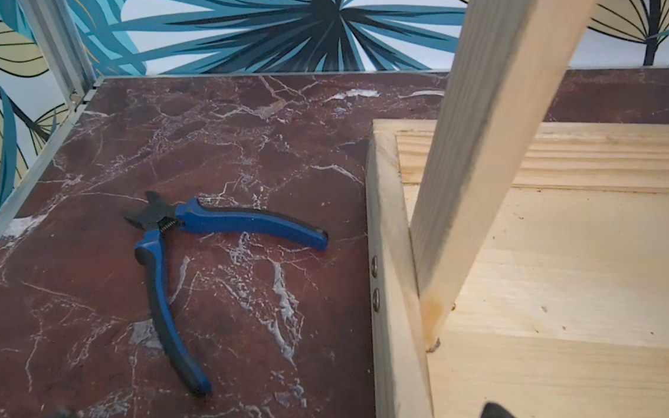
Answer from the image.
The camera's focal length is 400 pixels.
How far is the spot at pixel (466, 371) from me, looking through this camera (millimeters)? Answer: It's about 228 millimeters away.
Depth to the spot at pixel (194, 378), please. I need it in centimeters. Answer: That's 20.5 centimeters.
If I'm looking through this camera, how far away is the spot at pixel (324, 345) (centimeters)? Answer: Close to 23.5 centimeters.
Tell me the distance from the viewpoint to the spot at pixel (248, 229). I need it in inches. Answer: Approximately 11.1 inches.
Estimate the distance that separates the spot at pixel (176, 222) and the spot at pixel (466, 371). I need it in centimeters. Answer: They're about 20.4 centimeters apart.
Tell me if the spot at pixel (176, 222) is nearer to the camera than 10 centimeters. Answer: Nope
